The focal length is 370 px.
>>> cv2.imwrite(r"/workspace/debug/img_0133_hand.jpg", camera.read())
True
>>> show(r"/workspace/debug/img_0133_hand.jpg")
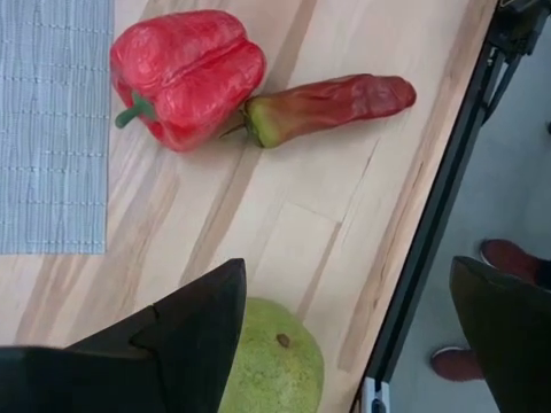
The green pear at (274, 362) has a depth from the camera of 193 mm.
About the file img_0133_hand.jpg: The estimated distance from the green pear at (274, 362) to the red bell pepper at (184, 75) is 158 mm.
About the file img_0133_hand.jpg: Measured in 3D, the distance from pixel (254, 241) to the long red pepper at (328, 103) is 104 mm.
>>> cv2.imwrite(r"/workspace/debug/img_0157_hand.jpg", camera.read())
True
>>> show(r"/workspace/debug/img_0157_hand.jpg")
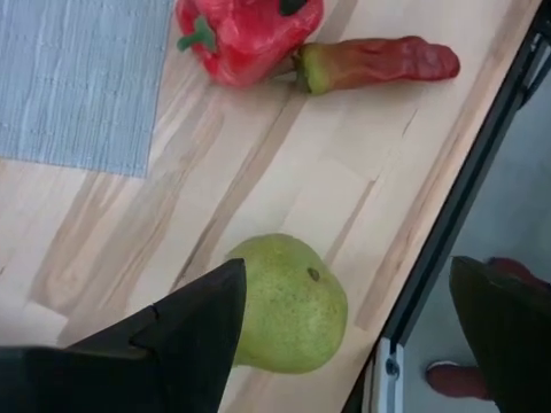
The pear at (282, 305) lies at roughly 189 mm from the camera.
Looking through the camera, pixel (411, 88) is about 273 mm away.
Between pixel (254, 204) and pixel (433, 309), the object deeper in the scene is pixel (433, 309).
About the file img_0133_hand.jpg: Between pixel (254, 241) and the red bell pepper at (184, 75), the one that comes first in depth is the red bell pepper at (184, 75).
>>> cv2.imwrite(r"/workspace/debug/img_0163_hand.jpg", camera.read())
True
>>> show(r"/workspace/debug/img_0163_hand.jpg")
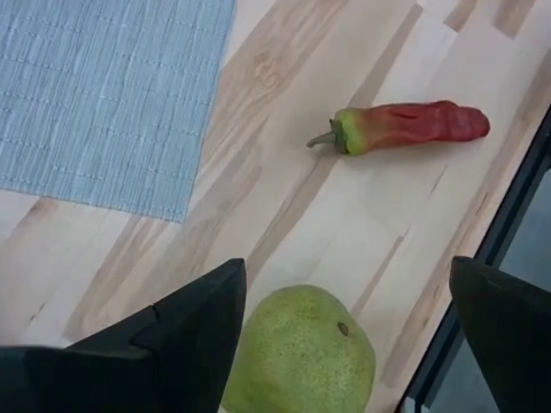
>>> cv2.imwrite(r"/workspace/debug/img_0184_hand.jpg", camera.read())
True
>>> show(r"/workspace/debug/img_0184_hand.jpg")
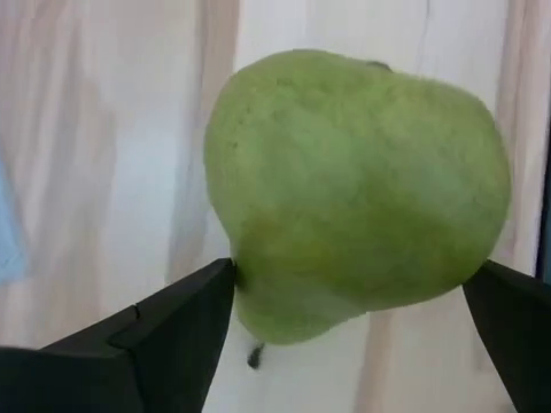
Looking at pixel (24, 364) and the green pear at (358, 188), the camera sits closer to pixel (24, 364).
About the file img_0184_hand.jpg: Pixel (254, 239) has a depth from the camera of 90 mm.
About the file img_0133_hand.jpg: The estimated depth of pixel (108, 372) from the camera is 50 mm.
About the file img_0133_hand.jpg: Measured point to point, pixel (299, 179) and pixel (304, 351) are 115 mm apart.
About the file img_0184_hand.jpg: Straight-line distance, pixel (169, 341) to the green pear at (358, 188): 47 mm.
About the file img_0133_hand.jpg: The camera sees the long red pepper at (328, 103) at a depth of 236 mm.
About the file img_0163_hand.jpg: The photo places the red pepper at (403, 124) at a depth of 249 mm.
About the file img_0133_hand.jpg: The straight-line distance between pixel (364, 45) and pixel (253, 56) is 100 mm.
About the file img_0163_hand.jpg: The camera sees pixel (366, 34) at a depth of 289 mm.
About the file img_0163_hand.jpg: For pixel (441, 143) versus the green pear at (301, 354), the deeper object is pixel (441, 143).
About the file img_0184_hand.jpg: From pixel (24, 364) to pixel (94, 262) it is 113 mm.
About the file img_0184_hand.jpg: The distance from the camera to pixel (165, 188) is 147 mm.
